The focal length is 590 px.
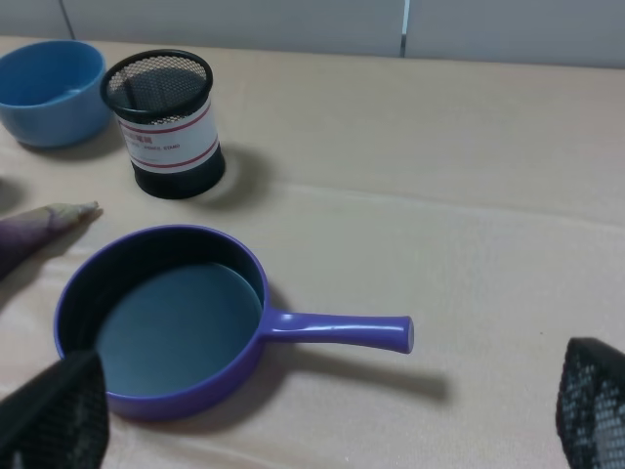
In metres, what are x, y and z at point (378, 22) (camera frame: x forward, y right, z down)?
(0.650, 0.069, -0.230)

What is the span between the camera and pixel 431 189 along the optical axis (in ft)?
1.747

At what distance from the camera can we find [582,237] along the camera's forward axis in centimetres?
49.3

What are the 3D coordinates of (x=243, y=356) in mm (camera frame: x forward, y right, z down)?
(379, -45, 77)

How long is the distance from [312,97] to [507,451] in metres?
0.392

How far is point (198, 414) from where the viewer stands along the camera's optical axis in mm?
394

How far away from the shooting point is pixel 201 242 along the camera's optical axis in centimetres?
46.1

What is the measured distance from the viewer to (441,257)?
48.0cm

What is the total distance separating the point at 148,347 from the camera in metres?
0.424

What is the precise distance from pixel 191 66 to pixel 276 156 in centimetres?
11.3

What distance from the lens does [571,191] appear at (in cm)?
52.8

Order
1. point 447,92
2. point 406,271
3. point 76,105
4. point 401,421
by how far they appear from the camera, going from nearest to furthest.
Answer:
point 401,421, point 406,271, point 76,105, point 447,92

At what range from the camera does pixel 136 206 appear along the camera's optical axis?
521 millimetres

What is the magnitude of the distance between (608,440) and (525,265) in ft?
1.306

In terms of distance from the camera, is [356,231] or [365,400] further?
[356,231]

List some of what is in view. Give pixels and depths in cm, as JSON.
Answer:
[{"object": "pan", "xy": [176, 321], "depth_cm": 43.8}]

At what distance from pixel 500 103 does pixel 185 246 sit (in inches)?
14.05
